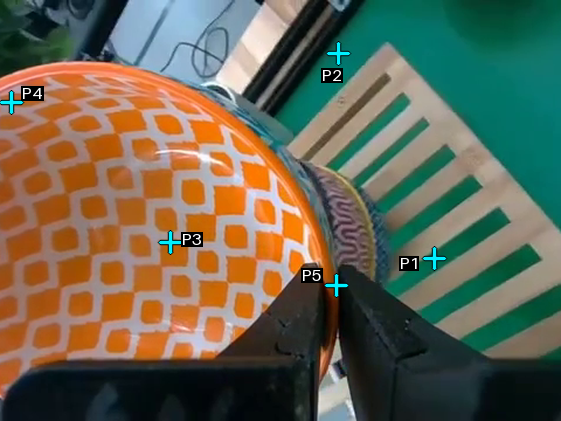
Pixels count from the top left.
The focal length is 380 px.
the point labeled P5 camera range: 9 centimeters
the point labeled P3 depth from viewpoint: 15 centimeters
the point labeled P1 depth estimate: 27 centimeters
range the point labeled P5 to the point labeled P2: 50 centimeters
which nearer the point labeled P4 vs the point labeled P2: the point labeled P4
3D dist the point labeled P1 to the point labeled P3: 19 centimeters
